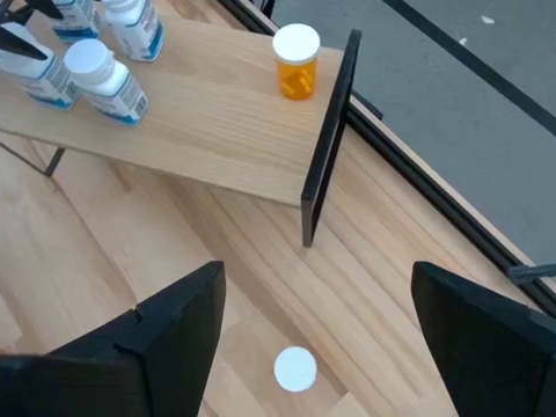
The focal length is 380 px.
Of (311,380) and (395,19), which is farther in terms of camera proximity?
(395,19)

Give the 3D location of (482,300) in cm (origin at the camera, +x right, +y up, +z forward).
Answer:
(4.3, -1.9, 7.7)

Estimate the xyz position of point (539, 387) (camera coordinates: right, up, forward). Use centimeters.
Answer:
(4.2, -2.9, 5.9)

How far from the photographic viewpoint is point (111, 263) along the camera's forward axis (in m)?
0.513

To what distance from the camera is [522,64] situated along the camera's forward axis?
1585 mm

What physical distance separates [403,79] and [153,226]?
139.8cm

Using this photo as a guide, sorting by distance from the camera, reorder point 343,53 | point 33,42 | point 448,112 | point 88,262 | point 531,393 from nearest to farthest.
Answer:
point 531,393 < point 33,42 < point 343,53 < point 88,262 < point 448,112

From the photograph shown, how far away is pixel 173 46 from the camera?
1.457ft

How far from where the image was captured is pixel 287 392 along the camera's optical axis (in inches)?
17.52

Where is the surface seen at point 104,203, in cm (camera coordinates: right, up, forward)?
(-24.8, 0.7, 54.4)

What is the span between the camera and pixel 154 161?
39.5 cm

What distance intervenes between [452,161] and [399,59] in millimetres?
521

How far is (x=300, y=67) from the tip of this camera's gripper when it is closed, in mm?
296

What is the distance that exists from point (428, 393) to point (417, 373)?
2.4 centimetres

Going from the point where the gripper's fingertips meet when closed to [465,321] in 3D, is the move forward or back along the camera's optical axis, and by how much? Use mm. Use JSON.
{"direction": "back", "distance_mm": 30}

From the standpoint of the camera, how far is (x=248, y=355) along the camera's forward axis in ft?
1.516

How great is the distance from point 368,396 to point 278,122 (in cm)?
33.4

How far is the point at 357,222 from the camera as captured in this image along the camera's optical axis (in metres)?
0.512

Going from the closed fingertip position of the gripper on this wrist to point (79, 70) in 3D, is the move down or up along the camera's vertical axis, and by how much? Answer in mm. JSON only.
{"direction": "up", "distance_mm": 142}

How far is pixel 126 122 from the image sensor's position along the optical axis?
40.4 cm

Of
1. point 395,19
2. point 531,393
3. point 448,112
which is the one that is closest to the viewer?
point 531,393

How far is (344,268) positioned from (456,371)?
0.415m

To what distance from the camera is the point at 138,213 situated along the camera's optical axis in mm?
535

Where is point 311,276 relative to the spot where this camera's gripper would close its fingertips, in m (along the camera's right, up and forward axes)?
(0.030, -0.070, 0.382)

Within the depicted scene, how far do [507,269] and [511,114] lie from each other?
4.325 feet

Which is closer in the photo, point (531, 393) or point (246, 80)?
point (531, 393)

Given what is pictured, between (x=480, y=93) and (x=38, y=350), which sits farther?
(x=480, y=93)
